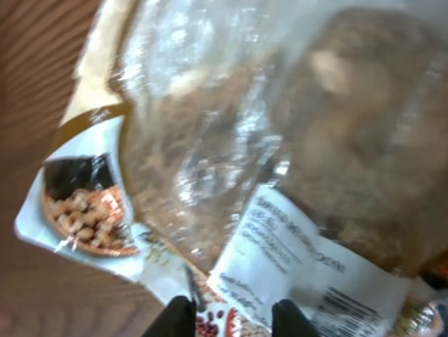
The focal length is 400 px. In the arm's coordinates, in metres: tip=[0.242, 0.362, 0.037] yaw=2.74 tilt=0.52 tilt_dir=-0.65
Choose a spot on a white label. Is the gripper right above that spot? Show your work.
White label: pixel (319, 279)
Where the gripper would land: (260, 291)
Offset right in the image ~ 0.015 m
Offset up in the image ~ 0.006 m
Image right, in the arm's axes = (cos(yaw), sin(yaw)) = (cos(2.74), sin(2.74)) = (-0.920, 0.391)
Image up, in the arm's axes = (-sin(yaw), cos(yaw)) = (-0.391, -0.920)
Move = offset right * image right + offset up * image up = 0.015 * (-0.920, 0.391) + 0.006 * (-0.391, -0.920) = (-0.016, 0.000) m
Target = tip + move = (0.242, 0.362) + (-0.016, 0.000) = (0.226, 0.362) m
Length of the move = sqrt((-0.016)**2 + 0.000**2) = 0.016 m
Lined up (within 0.02 m)? 0.016 < 0.02, so yes
